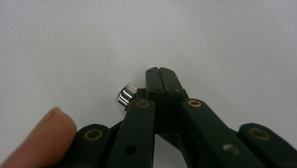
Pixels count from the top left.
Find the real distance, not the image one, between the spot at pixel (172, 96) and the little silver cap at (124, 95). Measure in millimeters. Just about 55 millimeters.
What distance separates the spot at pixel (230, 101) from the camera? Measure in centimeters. I'd say 12.4 centimeters.
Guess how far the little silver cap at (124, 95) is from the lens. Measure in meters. 0.125 meters or so.
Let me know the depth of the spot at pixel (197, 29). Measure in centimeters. 13.1 centimeters or so.
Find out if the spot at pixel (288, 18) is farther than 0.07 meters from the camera Yes.
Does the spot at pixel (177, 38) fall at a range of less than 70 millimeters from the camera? No.
